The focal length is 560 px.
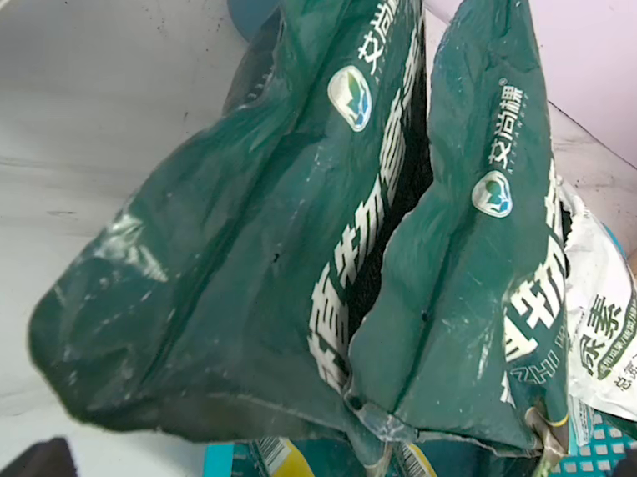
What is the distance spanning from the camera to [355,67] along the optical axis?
15.3 centimetres

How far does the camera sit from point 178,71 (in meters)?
0.45

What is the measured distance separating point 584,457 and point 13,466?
450mm

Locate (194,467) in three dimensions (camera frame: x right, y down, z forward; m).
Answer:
(-0.073, 0.127, 0.367)

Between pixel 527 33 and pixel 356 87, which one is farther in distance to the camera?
pixel 527 33

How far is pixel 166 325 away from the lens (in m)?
0.12

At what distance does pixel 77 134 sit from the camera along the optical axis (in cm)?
39.6

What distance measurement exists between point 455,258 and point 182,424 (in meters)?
0.12

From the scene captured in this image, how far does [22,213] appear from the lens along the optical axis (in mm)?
364

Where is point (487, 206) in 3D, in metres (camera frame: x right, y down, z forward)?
(0.068, -0.013, 0.221)

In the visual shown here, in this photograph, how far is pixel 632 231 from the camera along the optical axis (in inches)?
27.33

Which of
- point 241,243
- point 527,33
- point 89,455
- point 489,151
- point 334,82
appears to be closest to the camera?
point 241,243

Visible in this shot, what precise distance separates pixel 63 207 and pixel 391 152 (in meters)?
0.28

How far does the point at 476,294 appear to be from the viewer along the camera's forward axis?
210mm

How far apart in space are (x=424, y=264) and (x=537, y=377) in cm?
9.0

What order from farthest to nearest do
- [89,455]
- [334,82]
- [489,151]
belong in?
[89,455] → [489,151] → [334,82]

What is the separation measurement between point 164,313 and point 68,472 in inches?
1.11

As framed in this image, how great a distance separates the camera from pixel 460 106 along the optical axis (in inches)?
9.02

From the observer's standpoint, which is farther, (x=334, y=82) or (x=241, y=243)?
(x=334, y=82)

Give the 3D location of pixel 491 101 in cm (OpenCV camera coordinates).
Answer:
(7.5, -5.6, 23.3)

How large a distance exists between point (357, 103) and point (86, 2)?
0.37 metres

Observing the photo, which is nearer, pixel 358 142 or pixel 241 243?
pixel 241 243

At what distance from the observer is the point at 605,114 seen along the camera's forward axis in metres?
0.69
